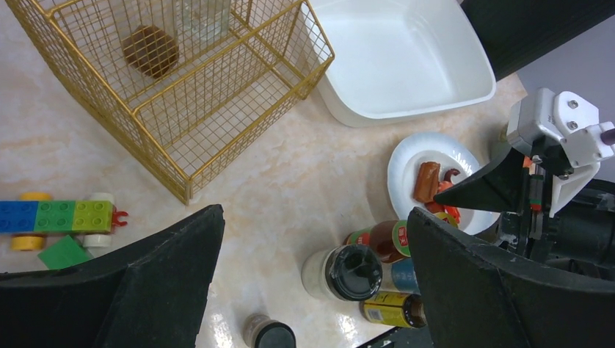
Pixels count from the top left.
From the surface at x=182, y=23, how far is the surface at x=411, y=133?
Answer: Somewhere around 41 centimeters.
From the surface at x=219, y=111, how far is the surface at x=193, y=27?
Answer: Somewhere around 12 centimeters.
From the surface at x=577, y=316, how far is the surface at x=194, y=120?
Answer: Somewhere around 47 centimeters.
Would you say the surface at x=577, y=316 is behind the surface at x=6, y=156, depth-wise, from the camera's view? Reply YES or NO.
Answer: NO.
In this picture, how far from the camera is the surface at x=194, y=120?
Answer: That's 46 centimeters.
